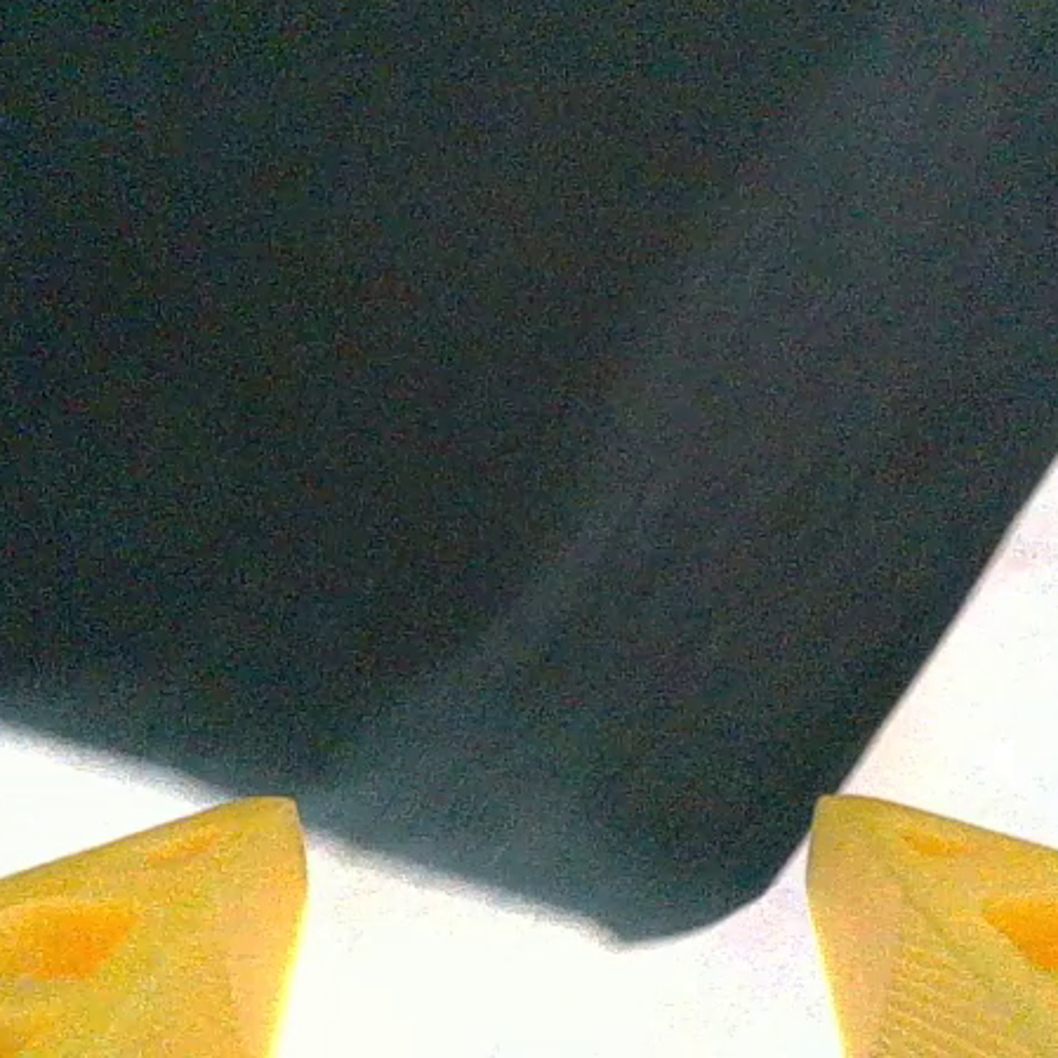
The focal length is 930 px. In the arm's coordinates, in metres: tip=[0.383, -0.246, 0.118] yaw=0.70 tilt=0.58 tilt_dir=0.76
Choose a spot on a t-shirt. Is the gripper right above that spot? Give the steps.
T-shirt: at (467, 328)
Going straight down, the gripper lands at: (263, 517)
Gap right in the image ≈ 0.042 m
Gap up in the image ≈ 0.028 m
Image right, in the arm's axes = (cos(yaw), sin(yaw)) = (cos(0.70), sin(0.70)) = (0.765, 0.644)
Image up, in the arm's axes = (-sin(yaw), cos(yaw)) = (-0.644, 0.765)
Move = gap right × image right + gap up × image up = 0.042 × (0.765, 0.644) + 0.028 × (-0.644, 0.765) = (0.014, 0.048) m
New position = tip + move = (0.383, -0.246) + (0.014, 0.048) = (0.397, -0.198) m
Length of the move = √(0.014² + 0.048²) = 0.050 m
Lined up (within 0.02 m)? 0.050 ≥ 0.02, so no
